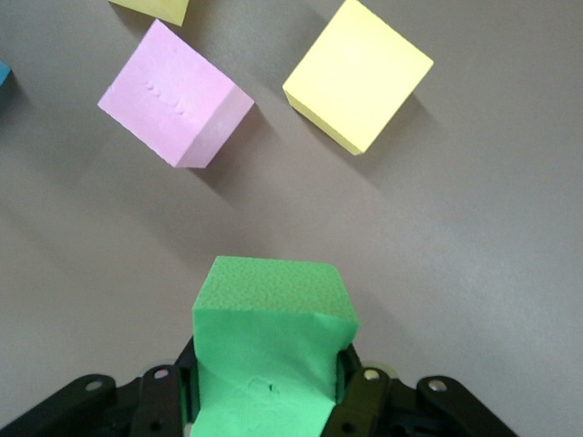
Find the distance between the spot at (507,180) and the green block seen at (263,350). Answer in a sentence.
In the real scene, the spot at (507,180) and the green block seen at (263,350) are separated by 22.5cm, point to point.
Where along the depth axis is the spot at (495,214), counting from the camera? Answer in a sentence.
In camera coordinates, the spot at (495,214) has a depth of 26.0cm.
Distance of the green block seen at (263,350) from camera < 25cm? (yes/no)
Yes.
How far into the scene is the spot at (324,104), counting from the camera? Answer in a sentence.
The distance between the camera and the spot at (324,104) comes out to 20.2cm.
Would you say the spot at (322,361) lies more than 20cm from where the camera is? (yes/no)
No.
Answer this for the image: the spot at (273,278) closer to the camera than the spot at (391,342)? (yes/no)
Yes.
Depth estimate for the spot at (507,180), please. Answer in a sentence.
In camera coordinates, the spot at (507,180) has a depth of 25.6cm.
